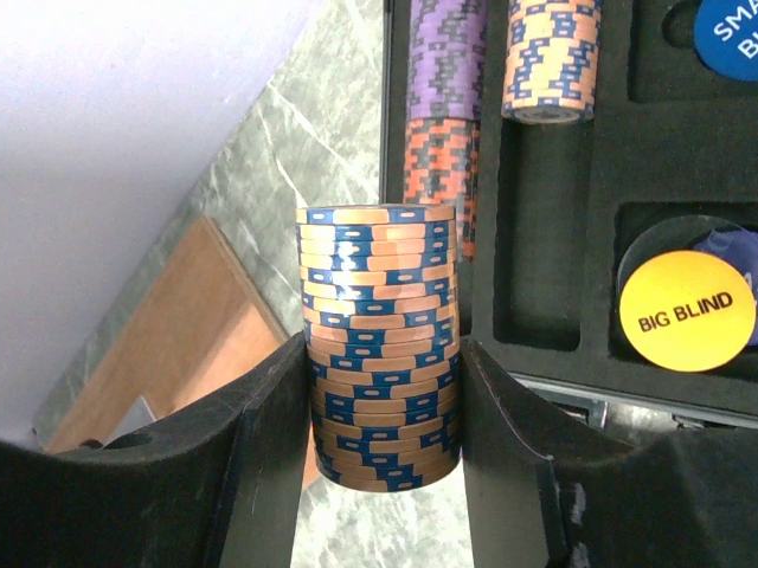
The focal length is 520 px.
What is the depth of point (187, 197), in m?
0.437
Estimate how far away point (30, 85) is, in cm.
29.0
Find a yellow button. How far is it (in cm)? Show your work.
Pixel: (687, 302)
Endpoints: (687, 251), (687, 370)
Apparent size = 370 − 251 = 119 px
True size ≈ 4.7 cm
Depth = focal length × true size ÷ apparent size = 520 × 4.7 ÷ 119 = 20.5 cm
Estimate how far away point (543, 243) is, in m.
0.250
